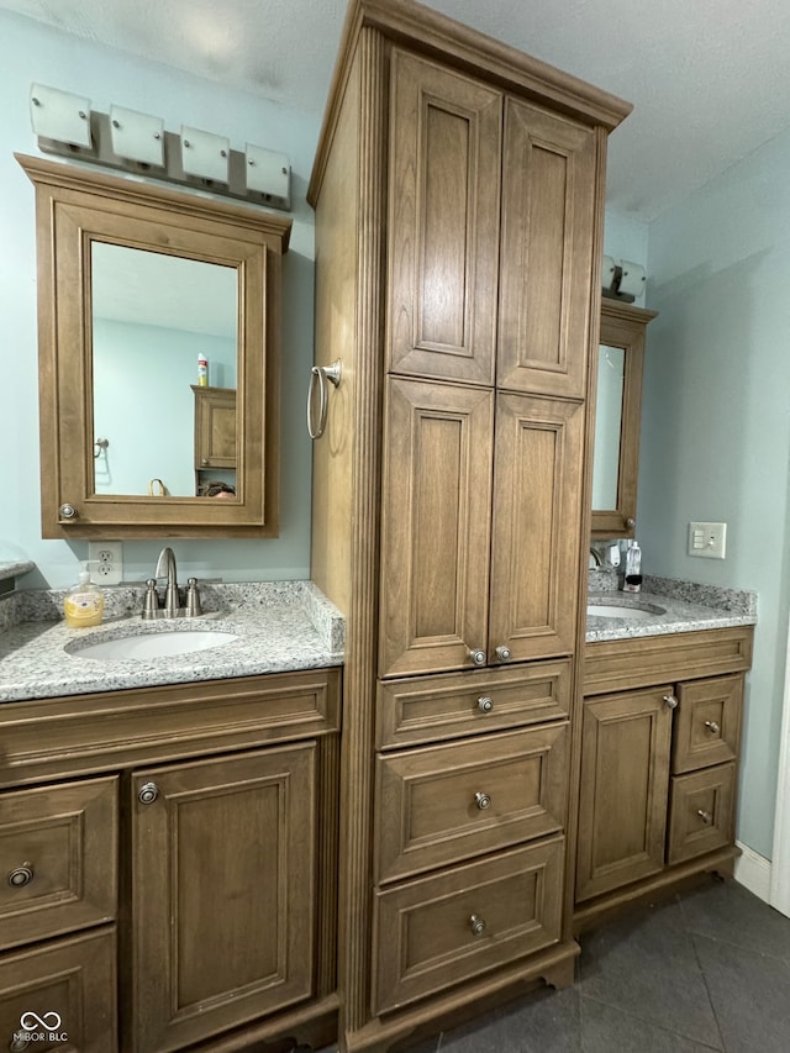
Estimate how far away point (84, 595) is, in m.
1.264
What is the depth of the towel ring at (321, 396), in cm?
123.6
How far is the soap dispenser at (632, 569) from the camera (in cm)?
203.1
